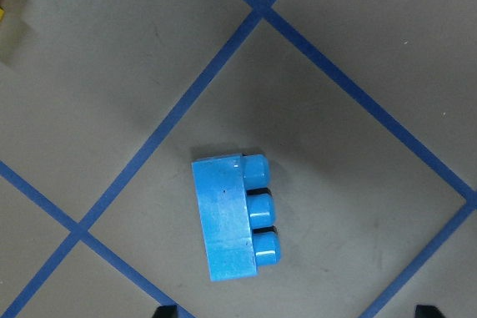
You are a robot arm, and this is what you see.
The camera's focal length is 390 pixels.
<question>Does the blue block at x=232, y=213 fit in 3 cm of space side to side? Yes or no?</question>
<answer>no</answer>
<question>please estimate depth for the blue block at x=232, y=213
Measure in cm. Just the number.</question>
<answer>29.3</answer>
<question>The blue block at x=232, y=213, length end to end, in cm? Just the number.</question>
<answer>9.5</answer>
